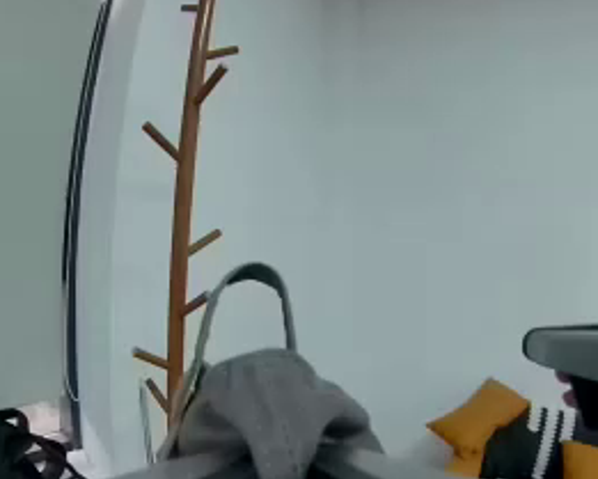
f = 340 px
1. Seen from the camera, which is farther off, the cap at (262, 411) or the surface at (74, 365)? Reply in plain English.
The surface at (74, 365) is the more distant one.
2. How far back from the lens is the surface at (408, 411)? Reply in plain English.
It's 131 cm away.
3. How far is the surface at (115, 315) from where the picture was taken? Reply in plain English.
Estimated at 81 cm.
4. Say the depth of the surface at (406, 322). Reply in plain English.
About 136 cm.
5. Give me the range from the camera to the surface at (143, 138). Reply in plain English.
Estimated at 85 cm.
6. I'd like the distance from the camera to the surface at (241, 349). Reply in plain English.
Maybe 121 cm.
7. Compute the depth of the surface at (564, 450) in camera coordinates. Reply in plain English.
It's 89 cm away.
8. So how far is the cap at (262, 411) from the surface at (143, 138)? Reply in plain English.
Straight line: 91 cm.
